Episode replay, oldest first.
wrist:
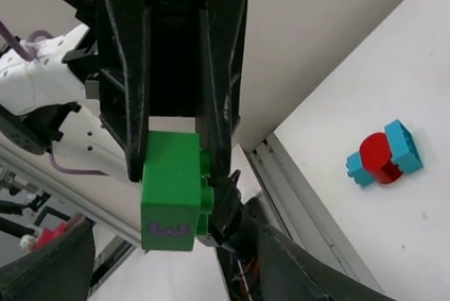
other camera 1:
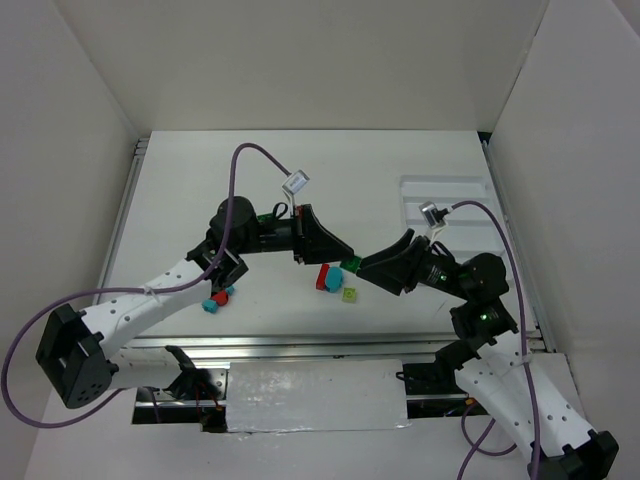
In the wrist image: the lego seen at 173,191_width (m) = 0.025
